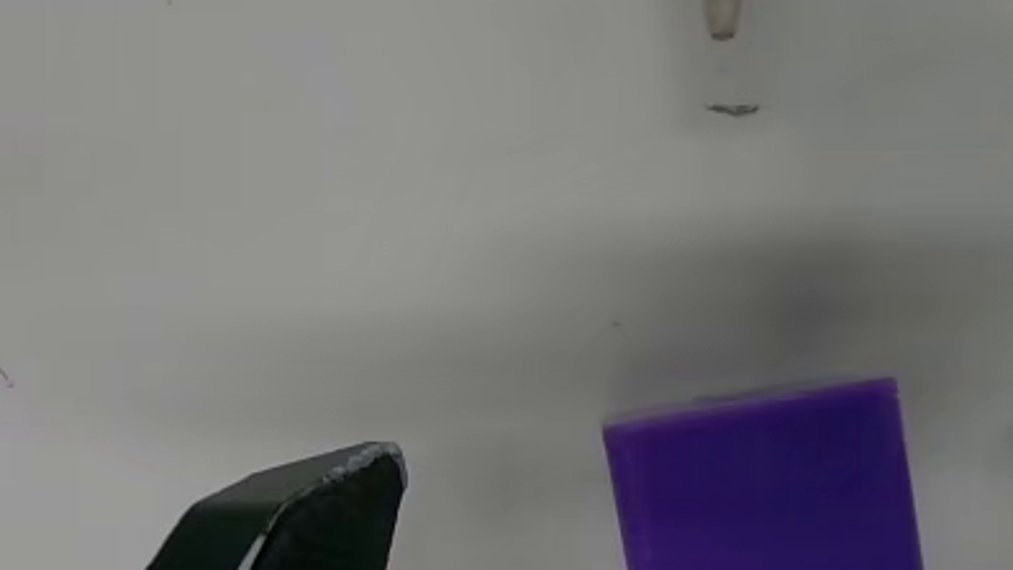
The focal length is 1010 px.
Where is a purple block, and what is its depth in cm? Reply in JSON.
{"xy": [773, 543], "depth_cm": 9.9}
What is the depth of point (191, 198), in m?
0.121
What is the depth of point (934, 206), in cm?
12.4
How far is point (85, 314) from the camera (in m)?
0.121
